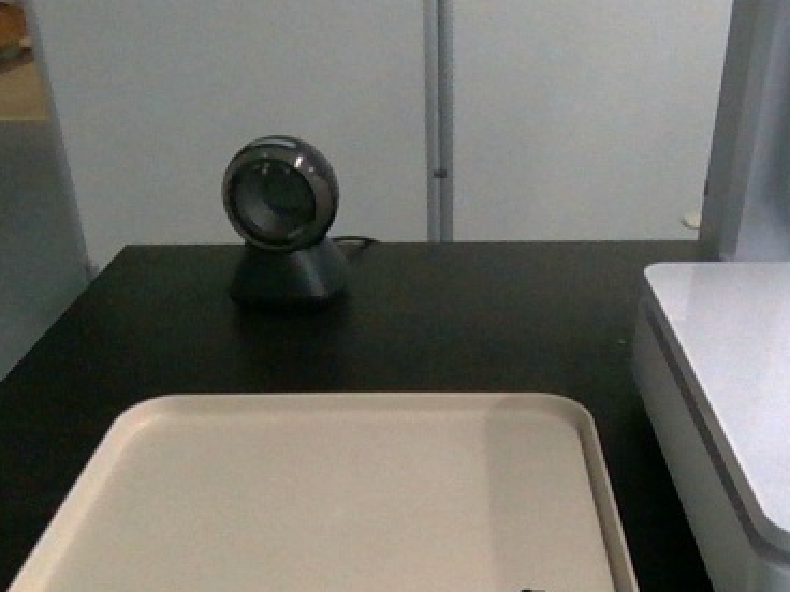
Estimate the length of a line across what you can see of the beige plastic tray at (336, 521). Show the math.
Actual size ≈ 30.0 cm
Edge pixels: (49, 523), (616, 520)
Size in the image = √((616 − 49)² + (523 − 520)²) = 567 px
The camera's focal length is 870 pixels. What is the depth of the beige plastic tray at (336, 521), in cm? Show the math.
Depth = focal length × actual size ÷ size in the image = 870 × 30.0 ÷ 567 = 46.0 cm
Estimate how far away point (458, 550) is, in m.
0.450
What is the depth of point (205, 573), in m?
0.438
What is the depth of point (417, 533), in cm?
46.4
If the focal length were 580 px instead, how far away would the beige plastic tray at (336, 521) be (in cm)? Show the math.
Depth = focal length × actual size ÷ size in the image = 580 × 30.0 ÷ 567 = 30.7 cm
